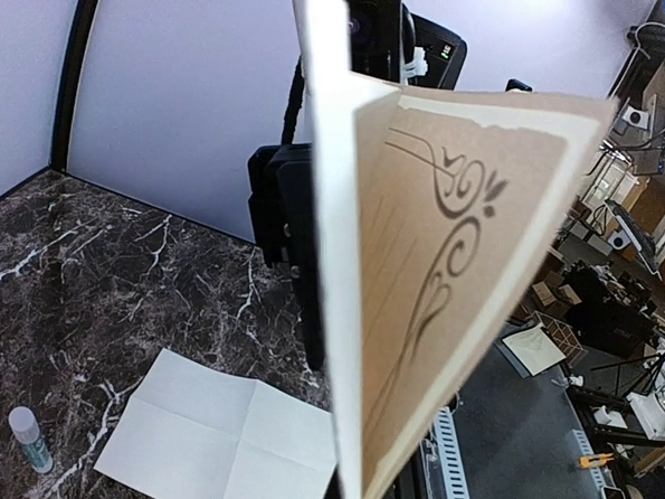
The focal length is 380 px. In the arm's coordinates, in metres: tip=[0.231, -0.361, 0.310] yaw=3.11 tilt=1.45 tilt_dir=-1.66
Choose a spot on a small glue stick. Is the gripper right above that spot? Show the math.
Small glue stick: pixel (40, 459)
Where the gripper would land: below the image
Gap right in the image ≈ -0.183 m
Gap up in the image ≈ 0.060 m
Image right, in the arm's axes = (cos(yaw), sin(yaw)) = (cos(3.11), sin(3.11)) = (-1.000, 0.032)
Image up, in the arm's axes = (-sin(yaw), cos(yaw)) = (-0.032, -1.000)
Move = gap right × image right + gap up × image up = -0.183 × (-1.000, 0.032) + 0.060 × (-0.032, -1.000) = (0.181, -0.066) m
New position = tip + move = (0.231, -0.361) + (0.181, -0.066) = (0.412, -0.427) m
Length of the move = √(0.181² + (-0.066)²) = 0.193 m
Lined up (within 0.02 m)? 0.193 ≥ 0.02, so no
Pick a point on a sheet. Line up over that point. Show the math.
Sheet: pixel (225, 448)
Where the gripper would land: below the image
Gap right in the image ≈ -0.019 m
Gap up in the image ≈ 0.161 m
Image right, in the arm's axes = (cos(yaw), sin(yaw)) = (cos(3.11), sin(3.11)) = (-1.000, 0.032)
Image up, in the arm's axes = (-sin(yaw), cos(yaw)) = (-0.032, -1.000)
Move = gap right × image right + gap up × image up = -0.019 × (-1.000, 0.032) + 0.161 × (-0.032, -1.000) = (0.014, -0.162) m
New position = tip + move = (0.231, -0.361) + (0.014, -0.162) = (0.245, -0.523) m
Length of the move = √(0.014² + (-0.162)²) = 0.163 m
Already lined up (within 0.02 m)? 0.163 ≥ 0.02, so no
